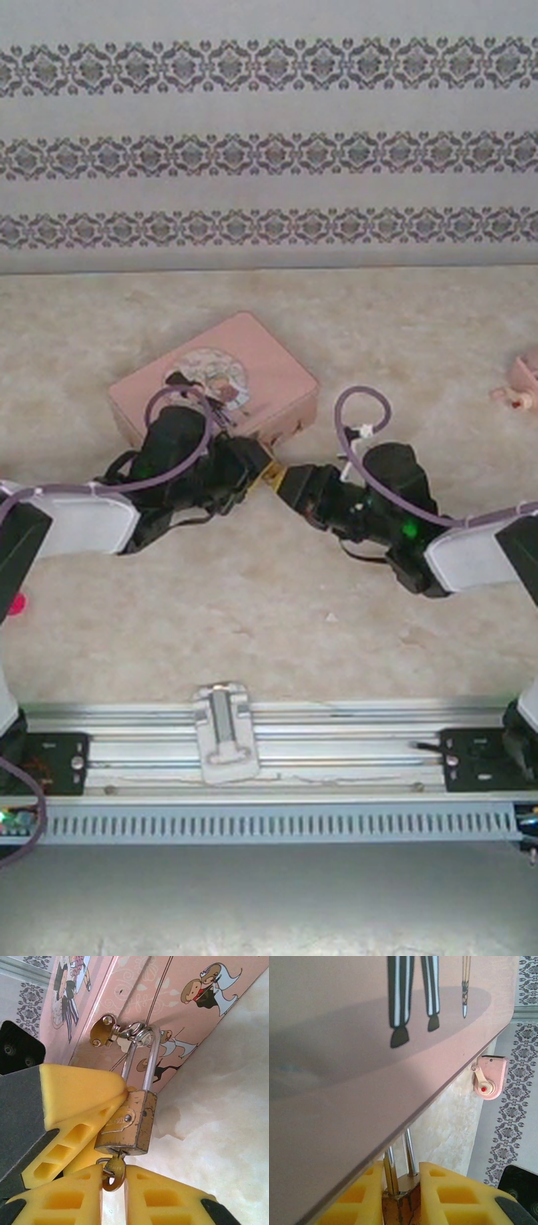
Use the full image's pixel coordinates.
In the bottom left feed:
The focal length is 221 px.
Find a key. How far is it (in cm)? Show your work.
Pixel: (113, 1172)
Edge pixels: (114, 1155), (114, 1190)
Size in the image = 1190 - 1155 = 35 px
Real size ≈ 1.4 cm
Distance from the camera = focal length * real size / size in the image = 221 * 1.4 / 35 = 8.8 cm
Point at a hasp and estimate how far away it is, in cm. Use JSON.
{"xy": [113, 1028], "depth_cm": 12.4}
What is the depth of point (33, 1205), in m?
0.06
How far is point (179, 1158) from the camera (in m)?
0.16
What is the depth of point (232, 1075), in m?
0.13
